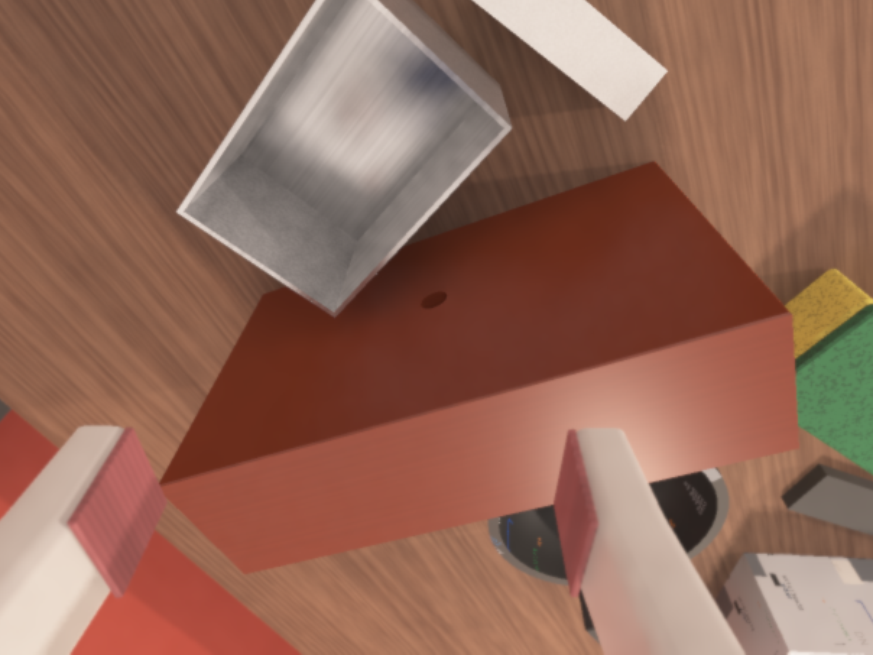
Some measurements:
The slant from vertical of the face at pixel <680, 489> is 23 degrees.
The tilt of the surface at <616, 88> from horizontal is 0 degrees.
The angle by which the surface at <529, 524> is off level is 70 degrees.
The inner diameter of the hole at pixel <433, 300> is 0.009 meters.
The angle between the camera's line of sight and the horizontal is 54 degrees.
